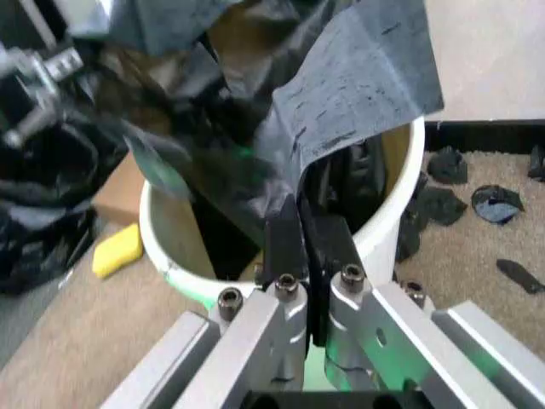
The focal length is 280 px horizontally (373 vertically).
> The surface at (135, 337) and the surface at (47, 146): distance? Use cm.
58.9cm
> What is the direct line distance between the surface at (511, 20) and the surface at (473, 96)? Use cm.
9.8cm
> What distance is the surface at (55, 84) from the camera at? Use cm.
22.7cm
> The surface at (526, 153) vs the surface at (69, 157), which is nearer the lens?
the surface at (526, 153)
